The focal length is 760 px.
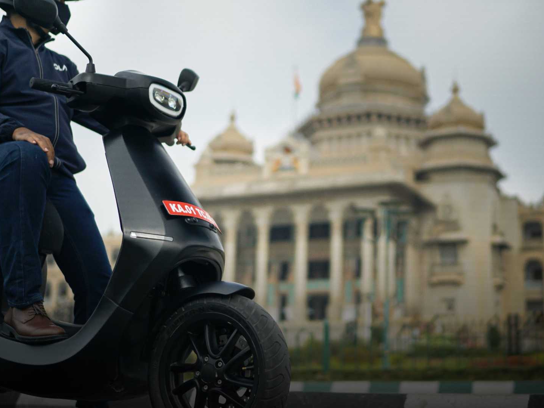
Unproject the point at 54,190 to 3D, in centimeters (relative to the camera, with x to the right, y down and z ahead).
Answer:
(-82, -5, 287)

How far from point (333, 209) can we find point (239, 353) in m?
30.6

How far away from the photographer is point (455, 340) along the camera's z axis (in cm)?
1598

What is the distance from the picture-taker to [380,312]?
29354mm

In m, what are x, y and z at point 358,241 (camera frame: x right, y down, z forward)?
(3.93, 1.69, 34.54)

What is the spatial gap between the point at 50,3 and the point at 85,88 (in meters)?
0.43

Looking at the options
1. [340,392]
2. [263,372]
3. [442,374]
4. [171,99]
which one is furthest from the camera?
[442,374]

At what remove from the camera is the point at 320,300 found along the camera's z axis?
1385 inches

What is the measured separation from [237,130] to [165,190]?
1548 inches

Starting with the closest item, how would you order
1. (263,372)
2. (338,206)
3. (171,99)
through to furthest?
(263,372) < (171,99) < (338,206)

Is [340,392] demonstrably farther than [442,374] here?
No

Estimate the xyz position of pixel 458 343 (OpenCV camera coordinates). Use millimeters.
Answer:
(3245, 2418, 13234)

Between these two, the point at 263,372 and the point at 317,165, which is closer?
the point at 263,372

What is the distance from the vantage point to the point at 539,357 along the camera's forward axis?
44.1 ft

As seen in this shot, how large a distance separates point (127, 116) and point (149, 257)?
1.86 feet

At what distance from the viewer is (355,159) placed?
3283cm

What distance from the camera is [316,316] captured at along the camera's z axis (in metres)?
34.7

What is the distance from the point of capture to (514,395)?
3.08 meters

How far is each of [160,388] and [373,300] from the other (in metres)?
28.4

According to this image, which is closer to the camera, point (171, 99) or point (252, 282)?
point (171, 99)

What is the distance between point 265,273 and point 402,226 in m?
8.27

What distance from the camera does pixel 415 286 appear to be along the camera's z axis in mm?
33844

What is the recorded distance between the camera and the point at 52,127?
2.91 meters
